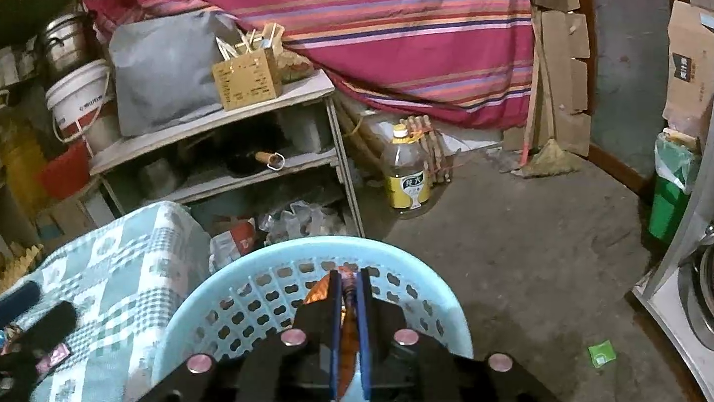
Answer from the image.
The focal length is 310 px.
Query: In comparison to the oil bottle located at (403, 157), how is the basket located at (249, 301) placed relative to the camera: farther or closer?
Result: closer
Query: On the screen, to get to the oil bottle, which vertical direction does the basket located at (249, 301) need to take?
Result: up
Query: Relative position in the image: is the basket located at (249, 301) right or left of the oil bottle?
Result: left
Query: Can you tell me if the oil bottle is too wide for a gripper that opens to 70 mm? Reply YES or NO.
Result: YES
